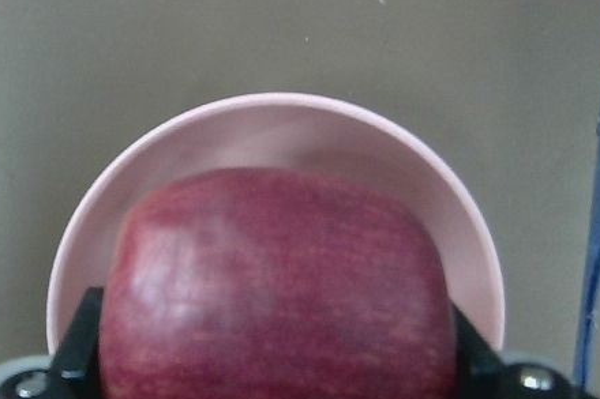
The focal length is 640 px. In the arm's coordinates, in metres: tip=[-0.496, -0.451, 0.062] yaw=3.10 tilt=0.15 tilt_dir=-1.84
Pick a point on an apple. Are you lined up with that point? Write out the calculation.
Apple: at (274, 312)
Spot straight below the gripper: (260, 321)
Error right in the picture: about -0.001 m
Error up in the picture: about 0.015 m
Picture right, in the arm's axes = (cos(yaw), sin(yaw)) = (cos(3.10), sin(3.10)) = (-0.999, 0.042)
Picture up, in the arm's axes = (-sin(yaw), cos(yaw)) = (-0.042, -0.999)
Move = error right * picture right + error up * picture up = -0.001 * (-0.999, 0.042) + 0.015 * (-0.042, -0.999) = (0.000, -0.015) m
New position = tip + move = (-0.496, -0.451) + (0.000, -0.015) = (-0.496, -0.466) m
Distance to move = sqrt(0.000^2 + (-0.015)^2) = 0.015 m
Lined up (within 0.02 m)? 0.015 < 0.02, so yes
